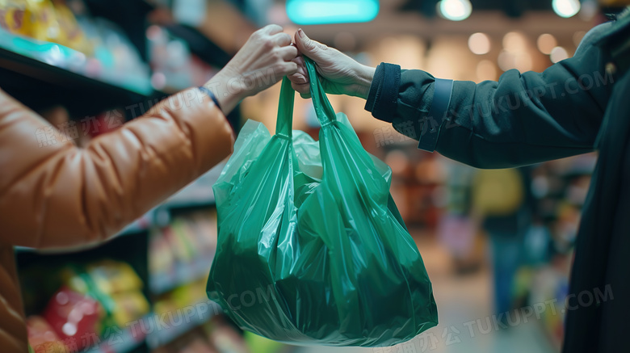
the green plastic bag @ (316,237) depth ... 0.754 metres
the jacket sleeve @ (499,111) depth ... 0.808 metres
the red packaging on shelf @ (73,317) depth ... 1.053 metres
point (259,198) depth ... 0.812 metres
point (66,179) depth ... 0.593 metres
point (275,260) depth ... 0.758 metres
